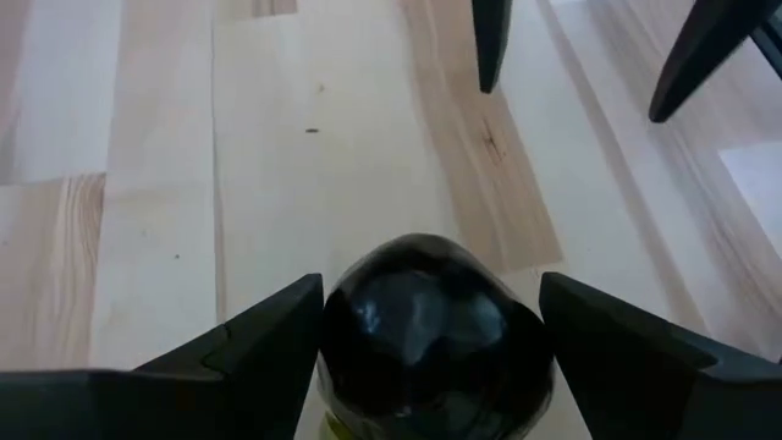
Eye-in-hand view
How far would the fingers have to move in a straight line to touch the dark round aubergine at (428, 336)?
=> 0.022 meters
